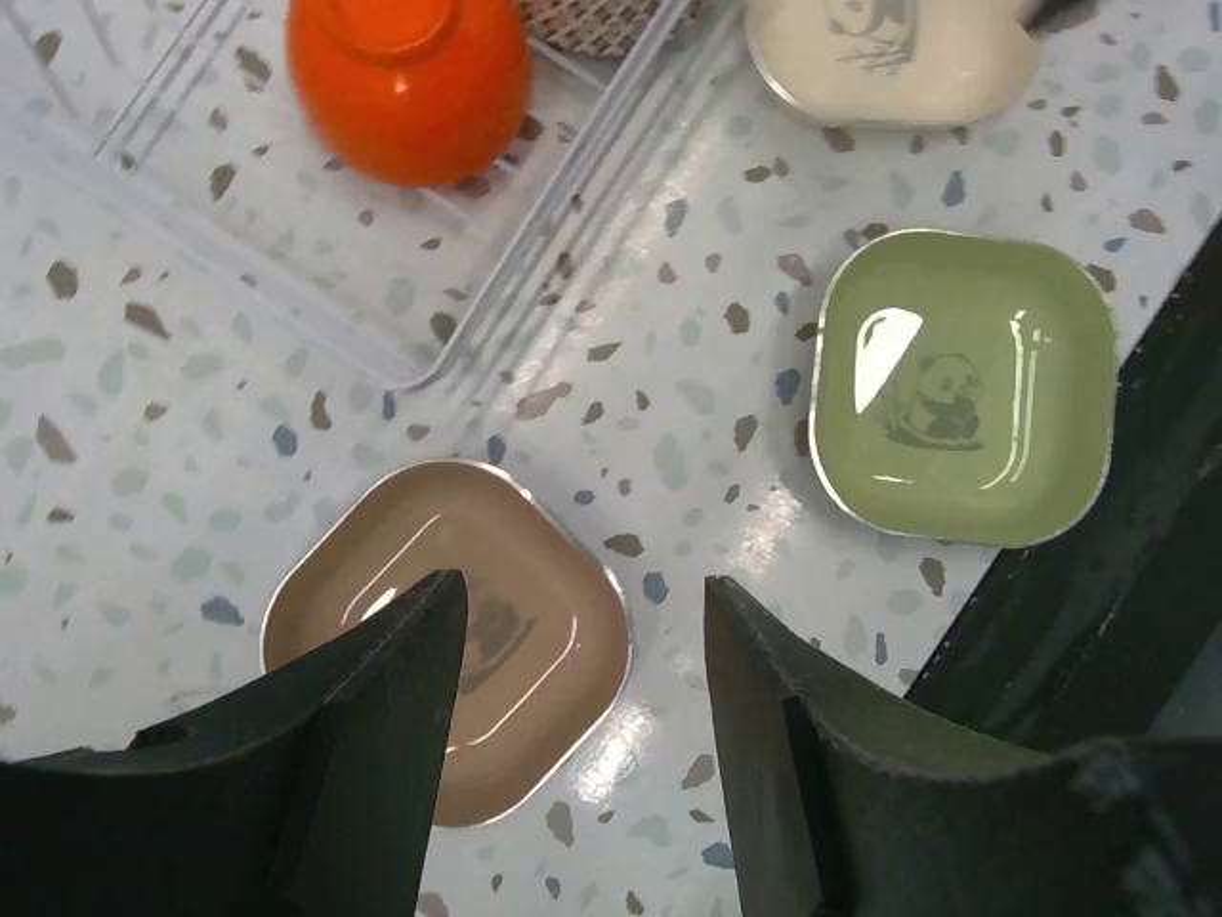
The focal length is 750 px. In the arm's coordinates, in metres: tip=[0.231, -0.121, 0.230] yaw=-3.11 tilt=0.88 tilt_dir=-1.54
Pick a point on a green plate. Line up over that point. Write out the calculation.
Green plate: pixel (965, 396)
Spot straight below the gripper: (599, 531)
Error right in the picture ~ 0.186 m
Error up in the picture ~ 0.069 m
Picture right, in the arm's axes = (cos(yaw), sin(yaw)) = (cos(-3.11), sin(-3.11)) = (-1.000, -0.032)
Picture up, in the arm's axes = (-sin(yaw), cos(yaw)) = (0.032, -1.000)
Move = error right * picture right + error up * picture up = 0.186 * (-1.000, -0.032) + 0.069 * (0.032, -1.000) = (-0.184, -0.075) m
New position = tip + move = (0.231, -0.121) + (-0.184, -0.075) = (0.047, -0.196) m
Distance to move = sqrt((-0.184)**2 + (-0.075)**2) = 0.199 m
Lined up already (within 0.02 m)? 0.199 >= 0.02, so no
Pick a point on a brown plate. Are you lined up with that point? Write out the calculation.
Brown plate: pixel (548, 644)
Spot straight below the gripper: (599, 531)
Error right in the picture ~ -0.024 m
Error up in the picture ~ -0.054 m
Picture right, in the arm's axes = (cos(yaw), sin(yaw)) = (cos(-3.11), sin(-3.11)) = (-1.000, -0.032)
Picture up, in the arm's axes = (-sin(yaw), cos(yaw)) = (0.032, -1.000)
Move = error right * picture right + error up * picture up = -0.024 * (-1.000, -0.032) + (-0.054) * (0.032, -1.000) = (0.022, 0.055) m
New position = tip + move = (0.231, -0.121) + (0.022, 0.055) = (0.253, -0.066) m
Distance to move = sqrt(0.022**2 + 0.055**2) = 0.059 m
Lined up (within 0.02 m)? 0.059 >= 0.02, so no
